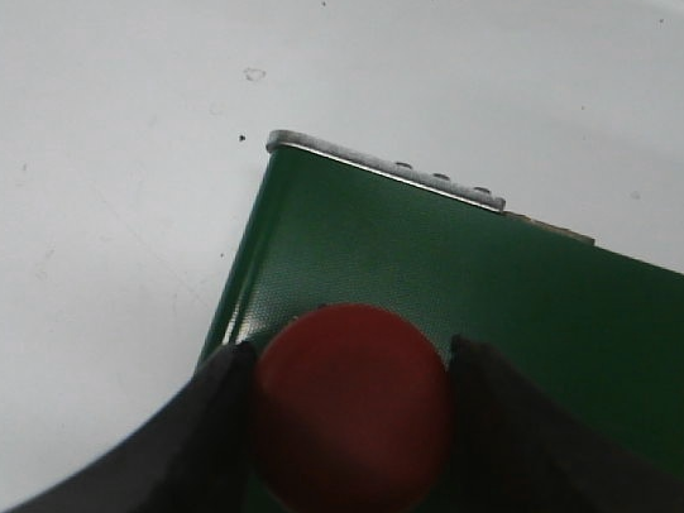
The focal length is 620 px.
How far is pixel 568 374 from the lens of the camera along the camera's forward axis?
0.202 meters

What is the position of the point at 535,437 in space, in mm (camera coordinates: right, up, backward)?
(24, -23, -78)

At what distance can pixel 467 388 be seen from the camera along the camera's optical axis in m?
0.100

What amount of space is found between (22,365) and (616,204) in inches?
10.44

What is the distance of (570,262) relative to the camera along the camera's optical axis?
20.7cm

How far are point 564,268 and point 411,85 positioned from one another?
0.407 feet

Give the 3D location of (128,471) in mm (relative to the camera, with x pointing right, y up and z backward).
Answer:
(-24, -24, -71)

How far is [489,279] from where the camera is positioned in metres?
0.205

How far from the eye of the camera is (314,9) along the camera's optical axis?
11.44 inches

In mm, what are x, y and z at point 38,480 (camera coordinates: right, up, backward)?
(-118, -87, -247)

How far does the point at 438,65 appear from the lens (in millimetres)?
291

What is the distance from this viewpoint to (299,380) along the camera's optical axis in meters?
0.105

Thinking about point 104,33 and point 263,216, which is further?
point 104,33

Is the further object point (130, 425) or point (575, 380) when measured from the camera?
point (130, 425)

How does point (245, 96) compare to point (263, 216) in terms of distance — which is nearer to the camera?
point (263, 216)

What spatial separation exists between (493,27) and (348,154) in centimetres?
13.9

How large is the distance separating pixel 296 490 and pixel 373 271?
10.6 centimetres

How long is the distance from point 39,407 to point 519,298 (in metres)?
0.190

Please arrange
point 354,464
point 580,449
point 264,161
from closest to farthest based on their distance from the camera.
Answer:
point 580,449, point 354,464, point 264,161

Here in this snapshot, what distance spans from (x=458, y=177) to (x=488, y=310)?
0.096 m

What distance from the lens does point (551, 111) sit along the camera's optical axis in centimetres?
29.2

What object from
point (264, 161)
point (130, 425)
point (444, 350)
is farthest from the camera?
point (264, 161)

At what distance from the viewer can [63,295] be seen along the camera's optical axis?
26.0cm
